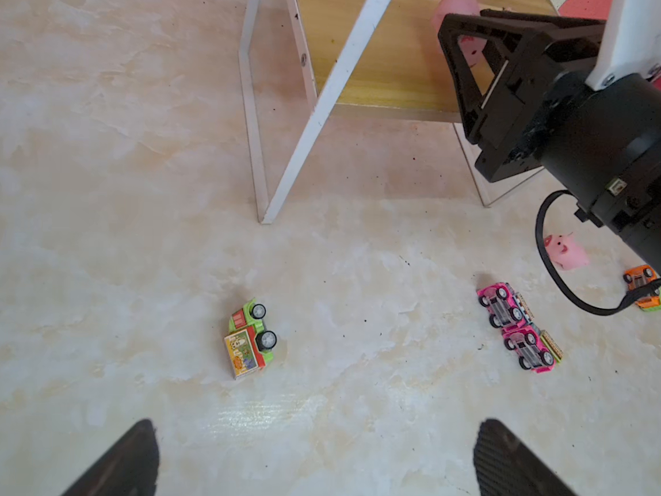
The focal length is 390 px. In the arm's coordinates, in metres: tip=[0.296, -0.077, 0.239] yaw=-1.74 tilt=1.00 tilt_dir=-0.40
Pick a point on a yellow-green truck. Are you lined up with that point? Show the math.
Yellow-green truck: at (251, 337)
Going straight down, the gripper lands at: (218, 437)
Error right in the image ≈ 0.015 m
Error up in the image ≈ 0.062 m
Image right, in the arm's axes = (cos(yaw), sin(yaw)) = (cos(-1.74), sin(-1.74)) = (-0.168, -0.986)
Image up, in the arm's axes = (-sin(yaw), cos(yaw)) = (0.986, -0.168)
Move = error right · image right + error up · image up = 0.015 · (-0.168, -0.986) + 0.062 · (0.986, -0.168) = (0.059, -0.025) m
Target = tip + move = (0.296, -0.077) + (0.059, -0.025) = (0.355, -0.102) m
Length of the move = √(0.059² + (-0.025)²) = 0.064 m
Lined up (within 0.02 m)? 0.064 ≥ 0.02, so no
